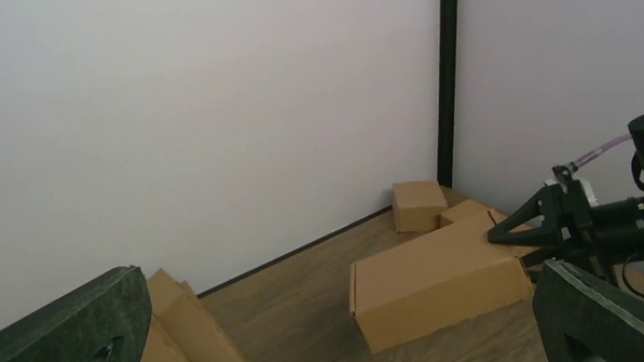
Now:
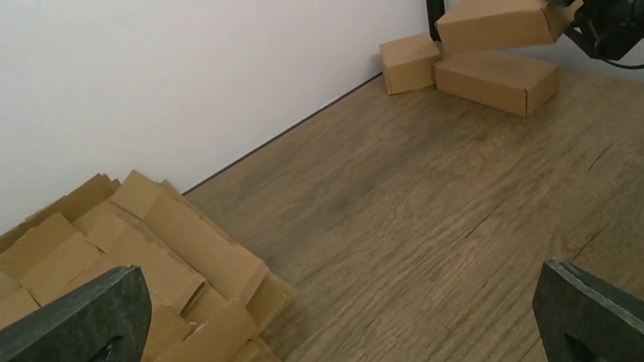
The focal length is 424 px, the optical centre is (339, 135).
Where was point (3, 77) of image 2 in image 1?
[82, 175]
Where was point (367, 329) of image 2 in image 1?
out of view
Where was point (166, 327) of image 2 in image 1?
out of view
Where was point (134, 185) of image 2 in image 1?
[158, 283]
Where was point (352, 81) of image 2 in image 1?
[363, 211]
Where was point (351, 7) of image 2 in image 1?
[374, 148]
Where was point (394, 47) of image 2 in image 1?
[406, 189]
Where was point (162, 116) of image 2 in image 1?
[197, 222]
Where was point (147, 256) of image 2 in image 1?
[164, 360]
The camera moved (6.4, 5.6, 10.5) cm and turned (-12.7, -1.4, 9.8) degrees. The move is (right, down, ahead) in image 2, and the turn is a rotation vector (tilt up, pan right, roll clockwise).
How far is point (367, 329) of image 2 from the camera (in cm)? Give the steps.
Same point in image 1: out of view, so can't triangulate
Depth ≈ 42.8 cm
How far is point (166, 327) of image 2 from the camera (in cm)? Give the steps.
Same point in image 1: out of view, so can't triangulate
Depth ≈ 40.8 cm
